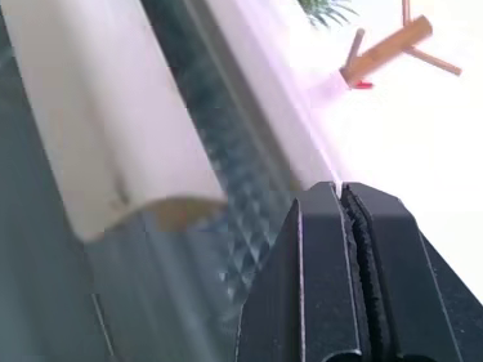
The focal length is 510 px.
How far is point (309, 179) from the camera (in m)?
0.118
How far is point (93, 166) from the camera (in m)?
0.098
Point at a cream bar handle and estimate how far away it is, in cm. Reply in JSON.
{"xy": [77, 68], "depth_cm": 10.5}
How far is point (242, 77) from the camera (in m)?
0.129
